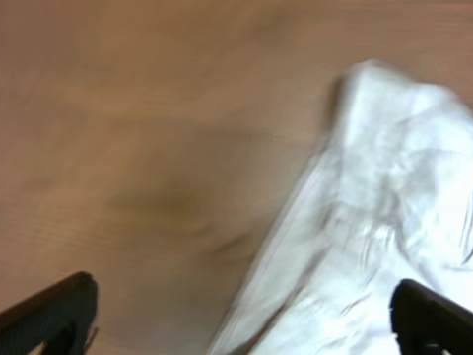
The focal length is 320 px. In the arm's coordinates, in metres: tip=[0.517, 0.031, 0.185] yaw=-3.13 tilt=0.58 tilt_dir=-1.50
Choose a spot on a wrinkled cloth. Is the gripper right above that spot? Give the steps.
Wrinkled cloth: at (424, 202)
Spot straight below the gripper: (253, 241)
Offset right in the image ≈ 0.150 m
Offset up in the image ≈ 0.036 m
Image right, in the arm's axes = (cos(yaw), sin(yaw)) = (cos(-3.13), sin(-3.13)) = (-1.000, -0.012)
Image up, in the arm's axes = (-sin(yaw), cos(yaw)) = (0.012, -1.000)
Move = offset right · image right + offset up · image up = 0.150 · (-1.000, -0.012) + 0.036 · (0.012, -1.000) = (-0.150, -0.038) m
Goal = tip + move = (0.517, 0.031) + (-0.150, -0.038) = (0.367, -0.007) m
Length of the move = √((-0.150)² + (-0.038)²) = 0.155 m
Lined up (within 0.02 m)? 0.155 ≥ 0.02, so no
